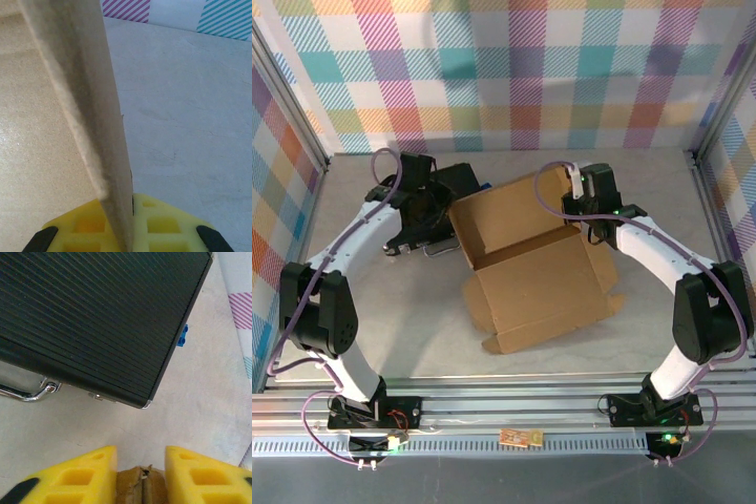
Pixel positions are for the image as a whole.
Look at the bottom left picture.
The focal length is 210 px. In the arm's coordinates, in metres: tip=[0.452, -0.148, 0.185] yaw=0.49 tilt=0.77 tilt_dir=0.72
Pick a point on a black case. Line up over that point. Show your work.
Black case: at (80, 315)
Going straight down, the gripper lands at: (141, 456)
Gap right in the image ≈ 0.025 m, ignoring height (the point only appears left of the landing spot because of the viewpoint)
Gap up in the image ≈ 0.062 m
Image right, in the arm's axes = (cos(yaw), sin(yaw)) = (cos(0.49), sin(0.49)) = (0.882, 0.471)
Image up, in the arm's axes = (-sin(yaw), cos(yaw)) = (-0.471, 0.882)
Move = gap right × image right + gap up × image up = 0.025 × (0.882, 0.471) + 0.062 × (-0.471, 0.882) = (-0.007, 0.066) m
New position = tip + move = (0.452, -0.148) + (-0.007, 0.066) = (0.445, -0.082) m
Length of the move = √((-0.007)² + 0.066²) = 0.066 m
Lined up before moving (within 0.02 m)? 0.066 ≥ 0.02, so no
